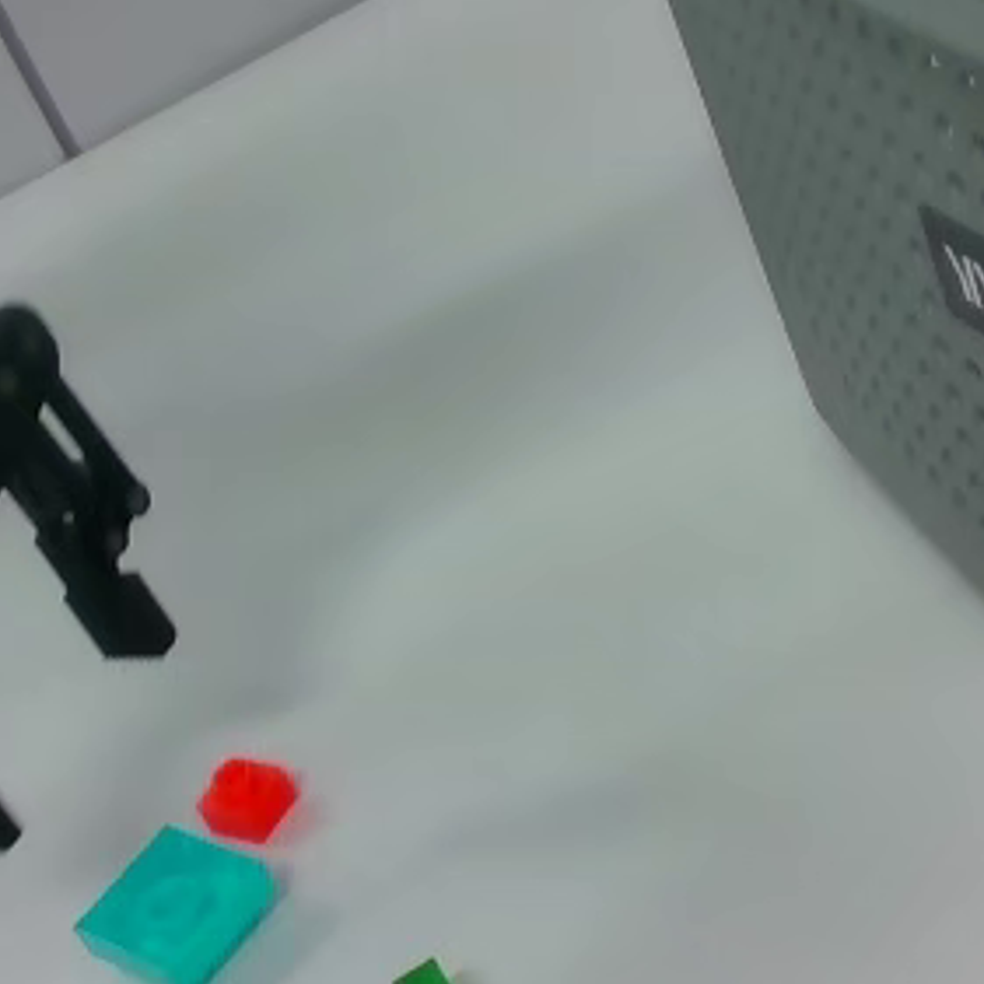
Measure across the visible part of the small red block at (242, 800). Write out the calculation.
True span ≈ 1.9 cm
Edge pixels: (205, 794), (291, 808)
Span in the image = √((291 - 205)² + (808 - 794)²) = 87 px
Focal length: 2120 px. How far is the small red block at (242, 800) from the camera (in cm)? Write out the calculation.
Distance from the camera = focal length × true span / span in the image = 2120 × 1.9 / 87 = 46.3 cm
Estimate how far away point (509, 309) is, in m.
0.590
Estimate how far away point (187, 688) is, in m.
0.514
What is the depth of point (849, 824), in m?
0.394
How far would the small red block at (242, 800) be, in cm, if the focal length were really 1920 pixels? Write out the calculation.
Distance from the camera = focal length × true span / span in the image = 1920 × 1.9 / 87 = 41.9 cm
